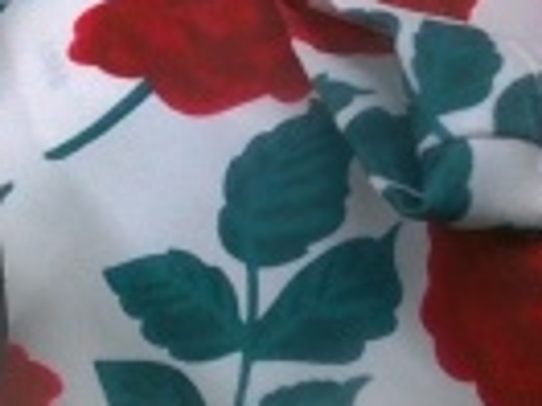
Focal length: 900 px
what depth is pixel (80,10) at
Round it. around 5 in
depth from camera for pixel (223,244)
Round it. around 4 in
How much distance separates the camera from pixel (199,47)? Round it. around 4 in
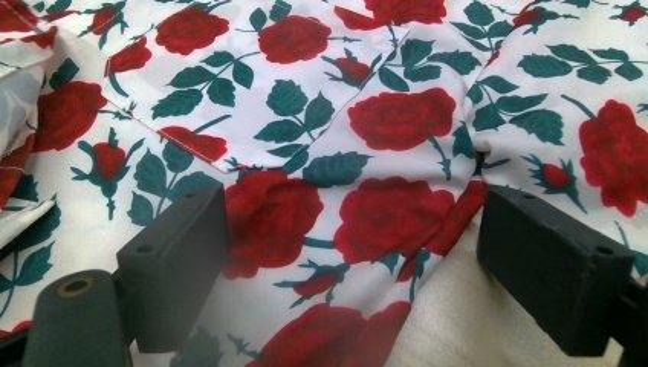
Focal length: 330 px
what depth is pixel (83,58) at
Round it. around 6 in
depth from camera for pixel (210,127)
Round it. around 5 in
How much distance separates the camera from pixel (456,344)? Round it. around 3 in
